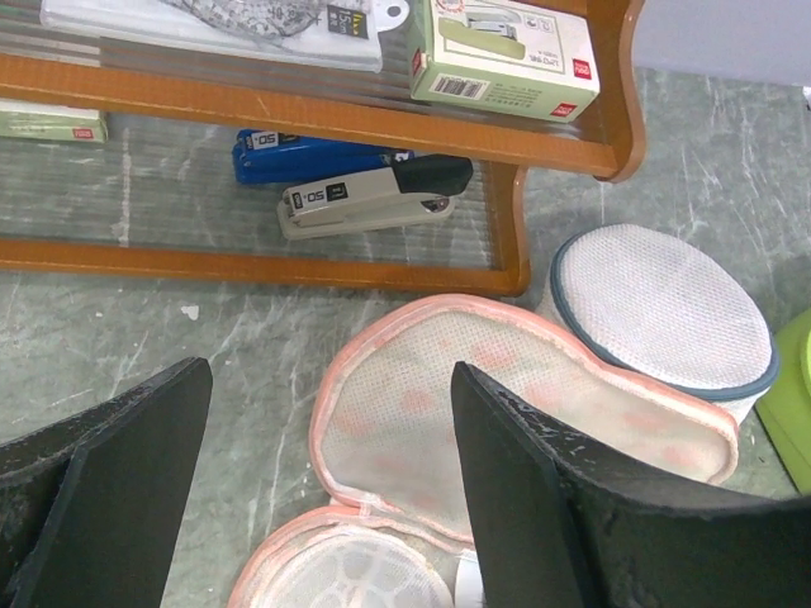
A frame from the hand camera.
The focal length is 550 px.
[request] What's the remaining forward stroke to the wooden rack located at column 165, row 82, in centimetres? A rough figure will do.
[reply] 18 cm
[request] How far ahead of your fingertips is the laundry bag located at column 643, row 297, counting only the way the gripper faces, in centimetres? A rough figure will do.
[reply] 18 cm
[request] Test item: indicate whether the wooden rack is located left or right of the gripper.
[reply] left
[request] How much does the wrist need to advance for the fingertips to be even with the stapler located at column 392, row 196, in centimetres? A rough figure will do.
[reply] 24 cm
